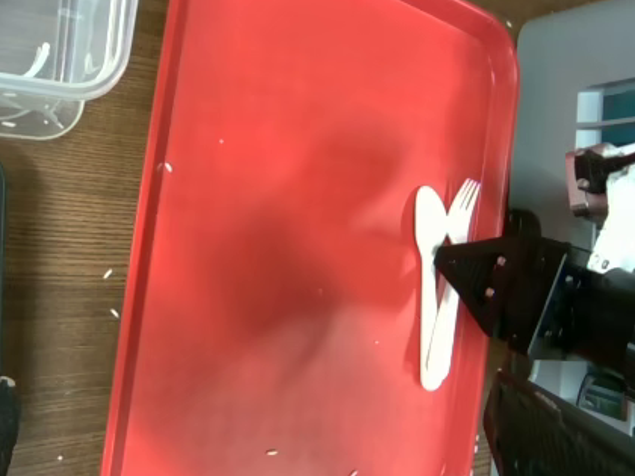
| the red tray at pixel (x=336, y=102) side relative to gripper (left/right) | right |
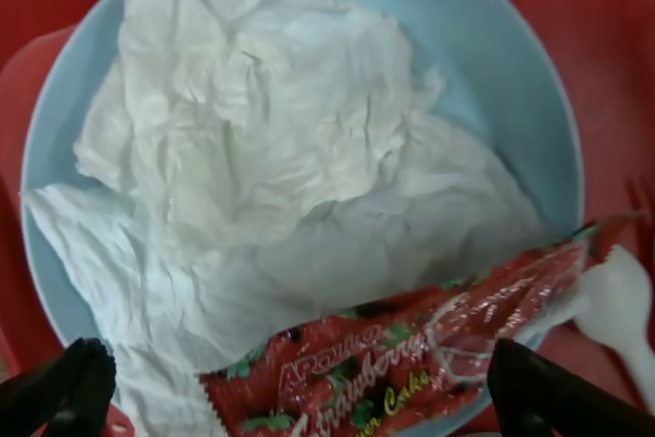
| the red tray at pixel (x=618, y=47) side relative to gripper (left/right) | right |
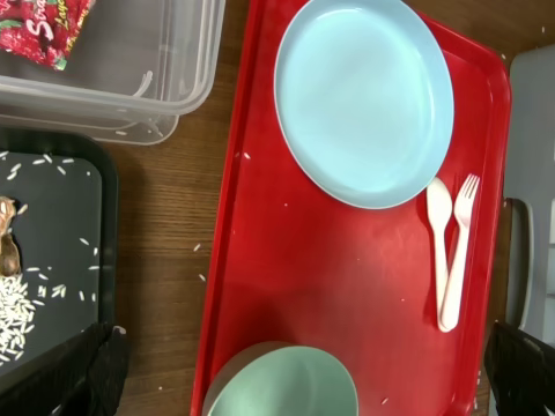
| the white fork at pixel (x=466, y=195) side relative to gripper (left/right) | right |
